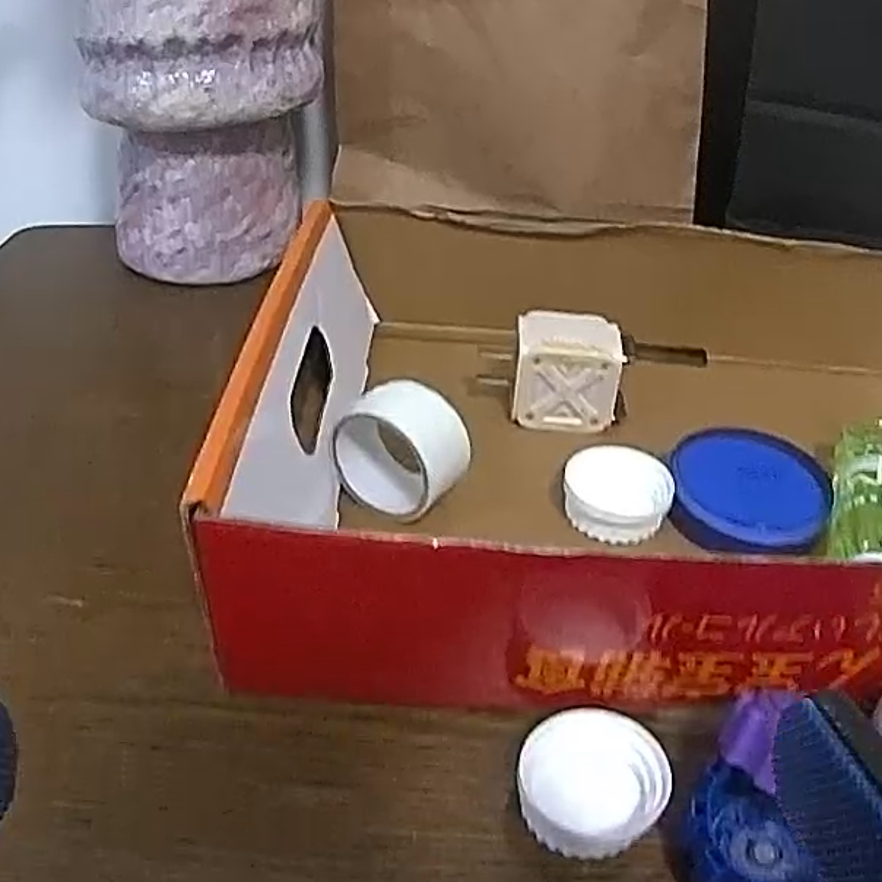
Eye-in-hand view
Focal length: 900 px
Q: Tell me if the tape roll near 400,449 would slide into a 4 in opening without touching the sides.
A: Yes.
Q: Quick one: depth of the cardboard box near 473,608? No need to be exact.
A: 0.22 m.
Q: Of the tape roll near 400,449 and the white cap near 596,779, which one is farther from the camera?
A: The tape roll.
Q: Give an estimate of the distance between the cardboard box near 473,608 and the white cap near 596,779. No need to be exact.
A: 0.06 m.
